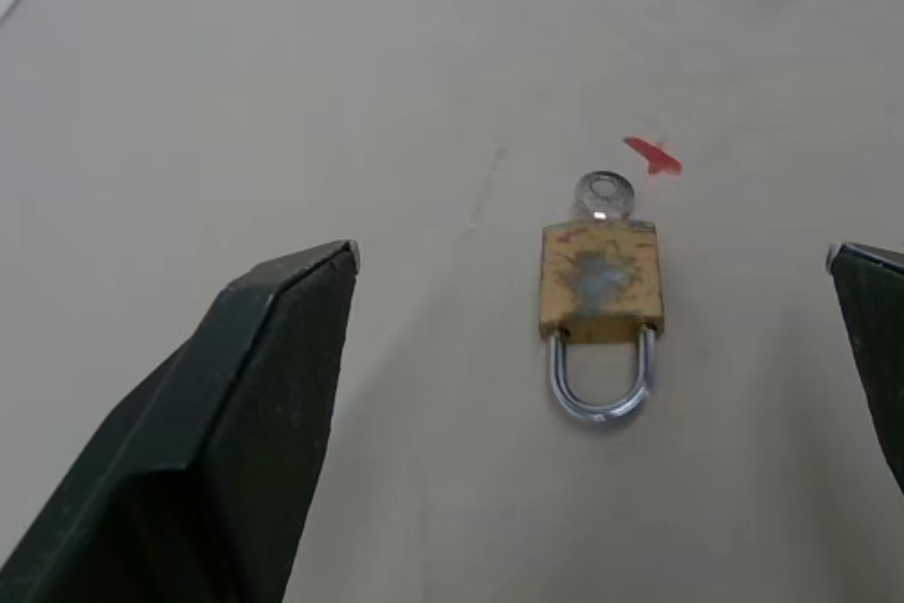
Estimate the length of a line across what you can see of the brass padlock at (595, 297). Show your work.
Physical size ≈ 2.1 cm
Edges: (541, 297), (661, 297)
Size in the image = 661 − 541 = 120 px
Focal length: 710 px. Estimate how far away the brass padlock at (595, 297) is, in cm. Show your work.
Distance = focal length × physical size / size in the image = 710 × 2.1 / 120 = 12.4 cm
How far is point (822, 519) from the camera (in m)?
0.095
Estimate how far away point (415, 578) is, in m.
0.101
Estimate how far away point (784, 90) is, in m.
0.152
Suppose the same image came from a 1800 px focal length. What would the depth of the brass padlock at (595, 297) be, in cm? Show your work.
Distance = focal length × physical size / size in the image = 1800 × 2.1 / 120 = 31.5 cm
